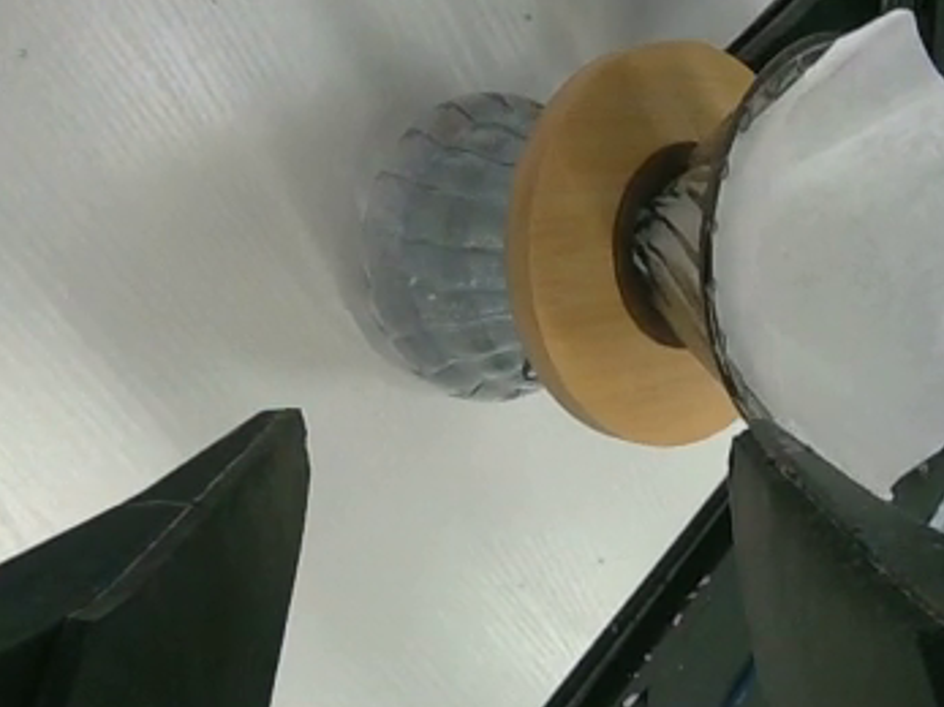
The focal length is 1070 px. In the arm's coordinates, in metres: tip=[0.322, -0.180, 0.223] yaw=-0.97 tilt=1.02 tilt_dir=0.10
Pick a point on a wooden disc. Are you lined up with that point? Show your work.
Wooden disc: at (635, 104)
Where the gripper would land if it went straight down: (95, 365)
Error right in the image ~ 0.117 m
Error up in the image ~ 0.072 m
Image right, in the arm's axes = (cos(yaw), sin(yaw)) = (cos(-0.97), sin(-0.97)) = (0.565, -0.825)
Image up, in the arm's axes = (-sin(yaw), cos(yaw)) = (0.825, 0.565)
Move = error right * image right + error up * image up = 0.117 * (0.565, -0.825) + 0.072 * (0.825, 0.565) = (0.126, -0.056) m
Goal = tip + move = (0.322, -0.180) + (0.126, -0.056) = (0.448, -0.236) m
Distance to move = sqrt(0.126**2 + (-0.056)**2) = 0.138 m
Lined up (within 0.02 m)? 0.138 >= 0.02, so no
